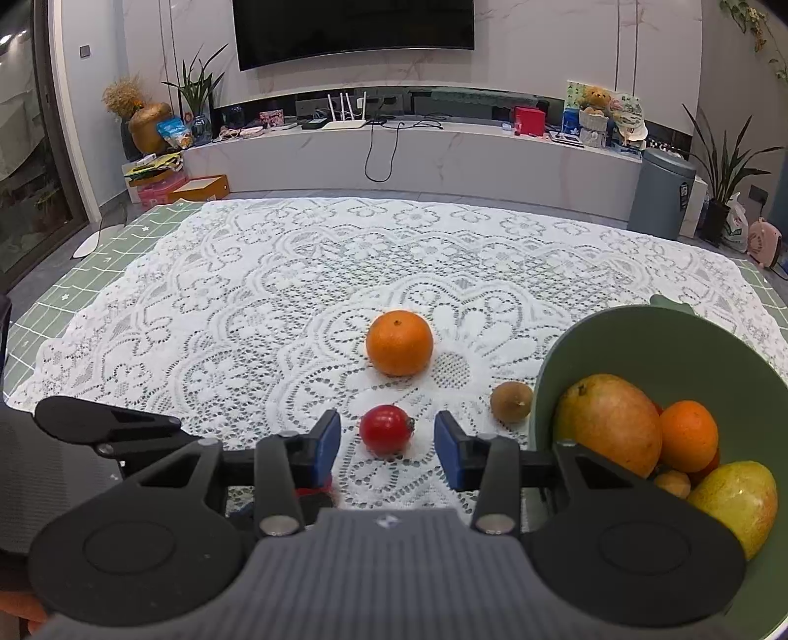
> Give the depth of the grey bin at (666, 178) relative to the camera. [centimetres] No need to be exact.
Estimated at 105 cm.
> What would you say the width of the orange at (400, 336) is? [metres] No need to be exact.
Best guess: 0.05 m.
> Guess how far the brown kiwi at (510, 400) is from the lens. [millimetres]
Roughly 216 mm.
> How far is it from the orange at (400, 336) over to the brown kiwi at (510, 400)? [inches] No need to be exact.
Close to 3 in.
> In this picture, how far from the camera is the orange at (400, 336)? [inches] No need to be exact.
Maybe 10 in.
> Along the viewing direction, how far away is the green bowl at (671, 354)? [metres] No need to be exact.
0.18 m from the camera.
